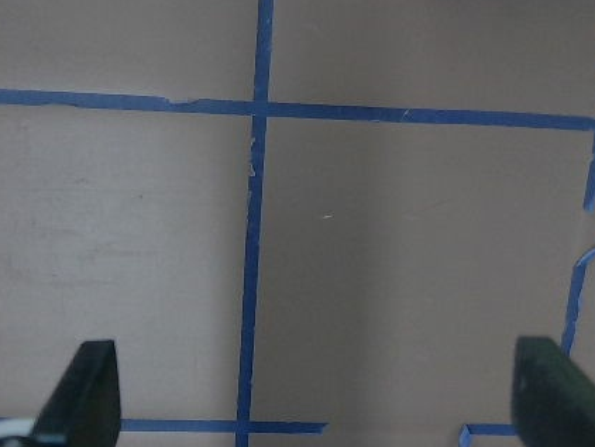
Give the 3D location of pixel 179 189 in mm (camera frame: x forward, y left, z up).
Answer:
(445, 80, 23)

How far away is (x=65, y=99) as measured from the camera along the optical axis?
1.387 feet

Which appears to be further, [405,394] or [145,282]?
[405,394]

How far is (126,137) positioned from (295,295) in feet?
0.528

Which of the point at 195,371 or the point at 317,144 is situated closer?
the point at 317,144

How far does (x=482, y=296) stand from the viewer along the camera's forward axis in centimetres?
48.7

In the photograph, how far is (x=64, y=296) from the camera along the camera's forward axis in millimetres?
455

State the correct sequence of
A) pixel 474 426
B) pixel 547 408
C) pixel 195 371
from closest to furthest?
pixel 547 408 → pixel 195 371 → pixel 474 426

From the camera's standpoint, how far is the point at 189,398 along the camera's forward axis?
48.3 cm

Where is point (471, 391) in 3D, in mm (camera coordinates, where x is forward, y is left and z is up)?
(505, -130, -125)

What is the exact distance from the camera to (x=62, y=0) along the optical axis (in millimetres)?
408

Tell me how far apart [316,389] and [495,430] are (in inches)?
5.63

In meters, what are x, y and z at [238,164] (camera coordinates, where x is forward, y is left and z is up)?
(0.445, 0.040, 0.040)

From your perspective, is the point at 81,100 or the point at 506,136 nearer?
the point at 81,100

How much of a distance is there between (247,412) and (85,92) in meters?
0.256

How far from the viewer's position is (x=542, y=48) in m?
0.447

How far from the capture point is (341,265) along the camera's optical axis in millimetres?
470

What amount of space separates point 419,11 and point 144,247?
9.57 inches

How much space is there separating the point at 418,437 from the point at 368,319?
0.105 m

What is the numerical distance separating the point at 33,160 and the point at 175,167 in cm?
9.4

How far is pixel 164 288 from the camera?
0.461 m

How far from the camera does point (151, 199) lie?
44.4 centimetres

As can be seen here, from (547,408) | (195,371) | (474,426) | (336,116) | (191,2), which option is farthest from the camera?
(474,426)
